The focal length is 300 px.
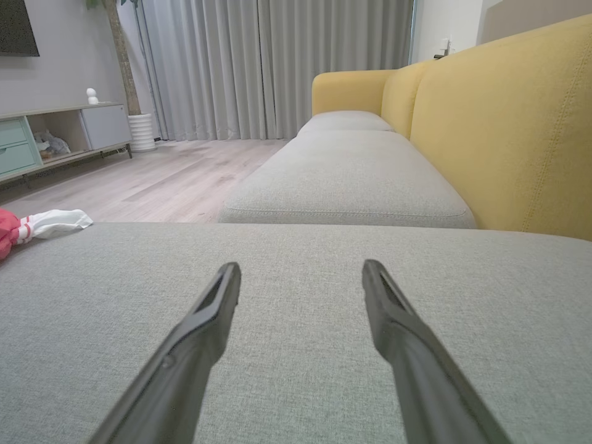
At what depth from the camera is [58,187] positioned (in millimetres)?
2152

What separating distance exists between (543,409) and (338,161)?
743mm

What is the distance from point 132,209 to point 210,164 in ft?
3.55

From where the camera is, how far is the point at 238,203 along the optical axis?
67.1cm

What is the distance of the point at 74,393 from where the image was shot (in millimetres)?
197

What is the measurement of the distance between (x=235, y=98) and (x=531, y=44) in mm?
3494

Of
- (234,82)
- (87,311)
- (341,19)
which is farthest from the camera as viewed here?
(234,82)

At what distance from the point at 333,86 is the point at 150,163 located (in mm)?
1738

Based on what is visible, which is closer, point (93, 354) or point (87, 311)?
point (93, 354)

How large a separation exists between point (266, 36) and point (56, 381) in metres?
3.84

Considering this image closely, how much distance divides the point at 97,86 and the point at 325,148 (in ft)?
9.74

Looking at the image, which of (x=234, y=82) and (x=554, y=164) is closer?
(x=554, y=164)

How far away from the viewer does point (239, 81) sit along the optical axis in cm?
361.7

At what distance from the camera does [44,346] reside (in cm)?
23.5

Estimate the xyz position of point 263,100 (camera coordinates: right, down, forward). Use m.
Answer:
(-0.385, -1.409, 3.663)

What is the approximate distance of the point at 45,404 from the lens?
0.624 ft

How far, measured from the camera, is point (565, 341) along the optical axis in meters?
0.23

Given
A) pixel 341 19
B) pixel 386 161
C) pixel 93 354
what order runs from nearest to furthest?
pixel 93 354 → pixel 386 161 → pixel 341 19

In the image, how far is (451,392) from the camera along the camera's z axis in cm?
5.9

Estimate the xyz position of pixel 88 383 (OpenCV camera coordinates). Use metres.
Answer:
(-0.147, 0.115, 0.203)

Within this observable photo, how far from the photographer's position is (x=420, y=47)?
278.9 cm

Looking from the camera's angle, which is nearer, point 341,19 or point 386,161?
point 386,161

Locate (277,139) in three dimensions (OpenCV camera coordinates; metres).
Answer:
(-0.221, -0.997, 3.793)
